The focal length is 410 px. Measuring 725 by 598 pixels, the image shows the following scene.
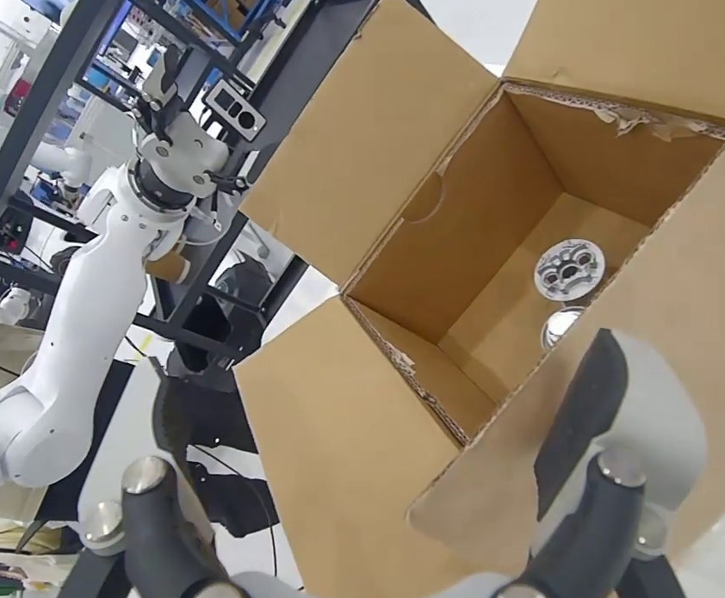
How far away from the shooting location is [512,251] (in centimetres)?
45.1

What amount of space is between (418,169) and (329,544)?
29.1 cm

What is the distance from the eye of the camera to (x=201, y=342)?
893 mm

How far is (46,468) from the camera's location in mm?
506

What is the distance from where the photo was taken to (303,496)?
0.264 meters

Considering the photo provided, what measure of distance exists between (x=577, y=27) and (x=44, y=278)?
2.671 ft

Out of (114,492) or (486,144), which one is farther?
(486,144)

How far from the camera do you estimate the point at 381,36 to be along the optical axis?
357mm

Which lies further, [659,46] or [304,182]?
[304,182]

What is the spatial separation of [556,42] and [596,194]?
0.147 m

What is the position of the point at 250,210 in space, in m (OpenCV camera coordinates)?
(-0.105, -0.078, 0.397)

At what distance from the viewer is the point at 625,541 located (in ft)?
0.205

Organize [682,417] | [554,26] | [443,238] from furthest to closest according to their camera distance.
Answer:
[443,238]
[554,26]
[682,417]

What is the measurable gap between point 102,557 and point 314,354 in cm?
26.9

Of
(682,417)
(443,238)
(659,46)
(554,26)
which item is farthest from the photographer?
(443,238)

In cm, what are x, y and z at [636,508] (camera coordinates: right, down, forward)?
(4.6, 3.6, 6.5)

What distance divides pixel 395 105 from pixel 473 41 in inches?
63.80

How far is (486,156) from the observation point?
373 millimetres

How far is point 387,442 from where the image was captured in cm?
26.0

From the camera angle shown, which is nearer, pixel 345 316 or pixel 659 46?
pixel 659 46

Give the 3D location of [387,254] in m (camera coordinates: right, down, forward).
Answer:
(0.020, -0.036, 0.381)

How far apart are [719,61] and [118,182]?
51.1 centimetres

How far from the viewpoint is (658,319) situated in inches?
5.19
